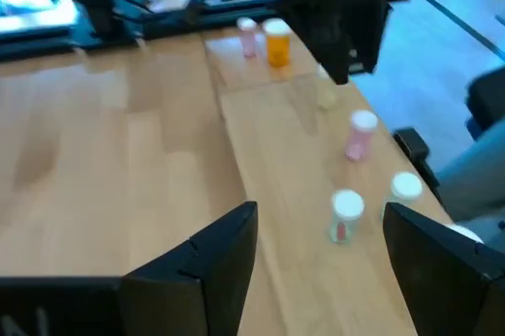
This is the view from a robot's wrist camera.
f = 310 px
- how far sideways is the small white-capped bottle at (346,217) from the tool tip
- Right 35 mm
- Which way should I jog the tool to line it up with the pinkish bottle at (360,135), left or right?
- Right
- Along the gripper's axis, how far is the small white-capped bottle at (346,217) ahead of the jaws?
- 136 mm
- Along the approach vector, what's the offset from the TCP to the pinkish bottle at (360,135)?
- 230 mm
